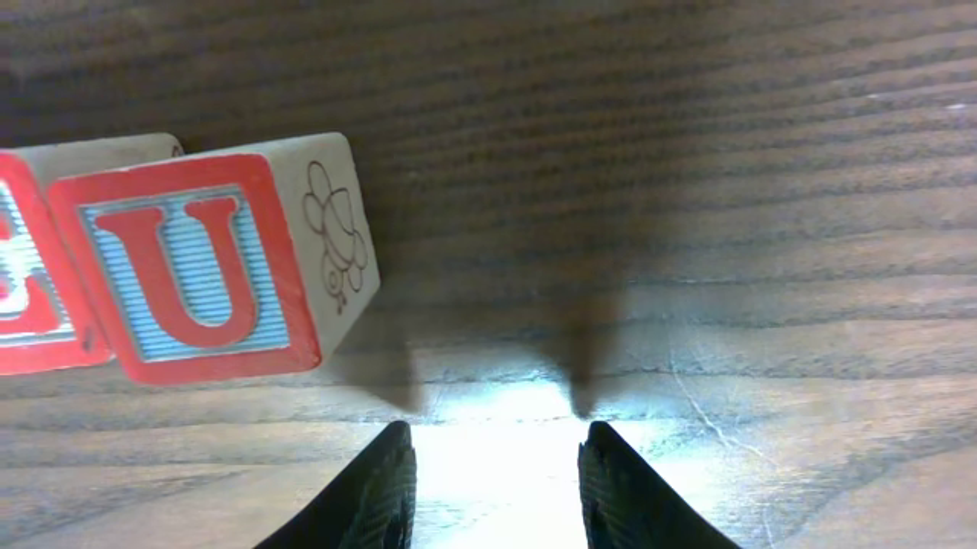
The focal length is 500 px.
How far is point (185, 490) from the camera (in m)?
0.12
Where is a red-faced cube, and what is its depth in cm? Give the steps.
Location: (219, 237)
Edges: (199, 155), (240, 376)
Span in pixels = sqrt((240 - 199)**2 + (376 - 155)**2) = 225 px
True span ~ 3.0 cm
Distance = focal length * true span / span in pixels = 500 * 3.0 / 225 = 6.7 cm
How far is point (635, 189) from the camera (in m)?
0.09
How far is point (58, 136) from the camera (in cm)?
8.9
